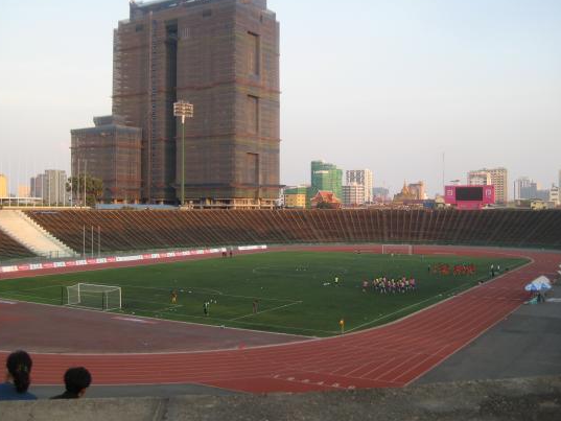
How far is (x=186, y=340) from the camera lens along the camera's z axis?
37475 millimetres

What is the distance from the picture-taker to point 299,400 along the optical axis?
4.92 meters

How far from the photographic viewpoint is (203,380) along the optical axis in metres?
28.8

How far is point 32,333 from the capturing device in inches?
1569

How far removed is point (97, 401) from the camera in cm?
479

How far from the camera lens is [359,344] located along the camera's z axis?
35881 mm

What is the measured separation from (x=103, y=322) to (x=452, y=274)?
4440 centimetres

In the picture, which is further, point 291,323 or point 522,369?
point 291,323

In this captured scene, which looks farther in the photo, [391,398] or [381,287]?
[381,287]

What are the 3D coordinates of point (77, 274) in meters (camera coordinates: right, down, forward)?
(-25.48, 8.03, 72.90)

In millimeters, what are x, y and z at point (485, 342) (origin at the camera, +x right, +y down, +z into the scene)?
(12764, 8213, 36109)

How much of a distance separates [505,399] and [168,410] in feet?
9.40

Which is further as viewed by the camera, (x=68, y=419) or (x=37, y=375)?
(x=37, y=375)

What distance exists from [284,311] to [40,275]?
3931cm

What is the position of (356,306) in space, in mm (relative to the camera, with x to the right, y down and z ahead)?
(6497, 8198, 49345)

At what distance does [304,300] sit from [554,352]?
24.1 m

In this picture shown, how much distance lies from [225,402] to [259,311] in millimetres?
42931

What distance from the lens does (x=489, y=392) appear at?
5.14m

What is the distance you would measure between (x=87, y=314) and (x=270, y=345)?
1851 centimetres

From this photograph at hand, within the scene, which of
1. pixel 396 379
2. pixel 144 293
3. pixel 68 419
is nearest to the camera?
pixel 68 419

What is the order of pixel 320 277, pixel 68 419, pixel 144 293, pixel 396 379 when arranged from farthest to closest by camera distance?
pixel 320 277 > pixel 144 293 > pixel 396 379 > pixel 68 419

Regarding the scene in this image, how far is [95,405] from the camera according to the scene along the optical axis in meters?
4.73

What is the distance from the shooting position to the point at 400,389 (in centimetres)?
515
